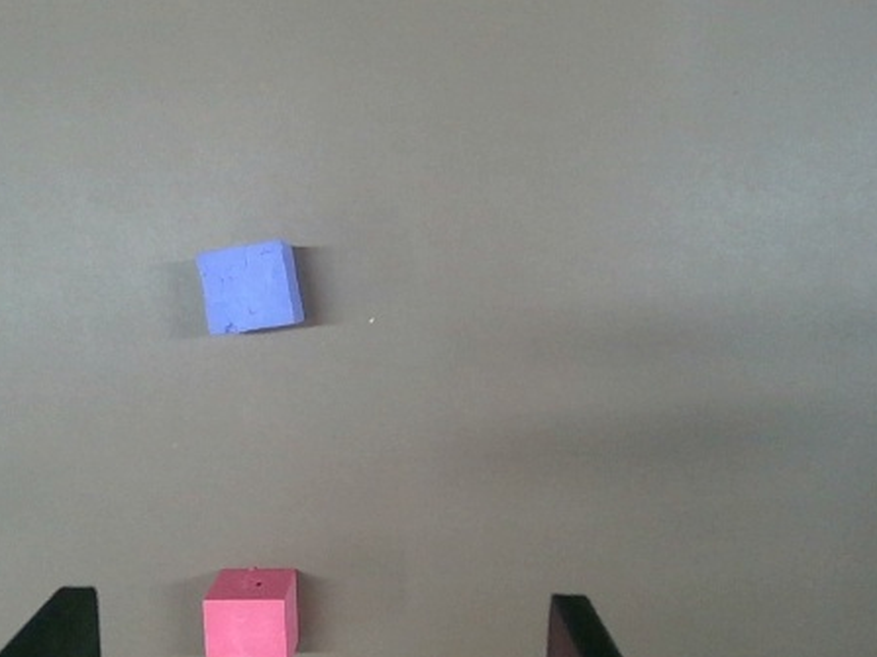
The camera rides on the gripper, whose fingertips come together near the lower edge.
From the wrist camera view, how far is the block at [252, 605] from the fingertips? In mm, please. 407mm
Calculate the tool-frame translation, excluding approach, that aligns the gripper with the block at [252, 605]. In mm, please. left by 77mm; down by 154mm
